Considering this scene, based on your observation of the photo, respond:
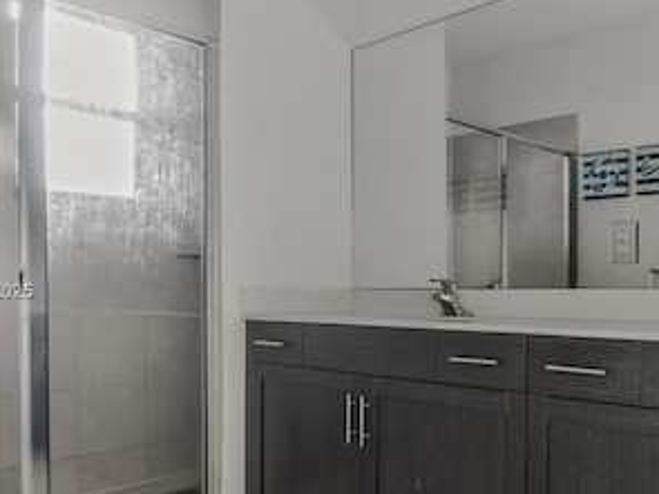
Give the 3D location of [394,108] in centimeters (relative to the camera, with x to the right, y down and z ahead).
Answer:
(30, -59, 291)

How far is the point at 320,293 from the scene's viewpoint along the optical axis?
2.93 meters

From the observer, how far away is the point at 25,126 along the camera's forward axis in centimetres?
249

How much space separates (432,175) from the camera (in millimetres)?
2740

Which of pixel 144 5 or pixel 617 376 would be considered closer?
pixel 617 376

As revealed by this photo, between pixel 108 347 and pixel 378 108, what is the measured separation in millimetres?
1465

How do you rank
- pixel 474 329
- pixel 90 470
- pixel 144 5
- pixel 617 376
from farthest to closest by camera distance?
pixel 144 5 > pixel 90 470 > pixel 474 329 > pixel 617 376

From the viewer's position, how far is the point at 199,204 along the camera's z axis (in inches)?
110

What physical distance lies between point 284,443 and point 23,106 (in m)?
1.44

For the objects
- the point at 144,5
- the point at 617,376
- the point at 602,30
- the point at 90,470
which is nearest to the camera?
the point at 617,376

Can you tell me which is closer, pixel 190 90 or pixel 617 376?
pixel 617 376

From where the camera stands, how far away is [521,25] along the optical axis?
2424mm

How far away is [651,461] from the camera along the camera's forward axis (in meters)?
1.37

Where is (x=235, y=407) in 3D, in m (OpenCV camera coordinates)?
(-0.34, 0.63, 2.66)

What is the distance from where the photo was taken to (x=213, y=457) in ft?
8.70

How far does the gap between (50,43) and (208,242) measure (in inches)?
33.3

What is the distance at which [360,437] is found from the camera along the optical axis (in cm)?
212

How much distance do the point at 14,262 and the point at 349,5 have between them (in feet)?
6.00

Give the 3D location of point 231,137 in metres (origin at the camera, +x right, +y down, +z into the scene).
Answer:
(-0.35, -0.41, 2.72)

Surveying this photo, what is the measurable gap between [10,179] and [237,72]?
1185mm

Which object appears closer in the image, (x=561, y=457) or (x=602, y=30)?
(x=561, y=457)

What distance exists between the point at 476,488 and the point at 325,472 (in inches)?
26.0

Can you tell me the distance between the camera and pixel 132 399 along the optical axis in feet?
9.07
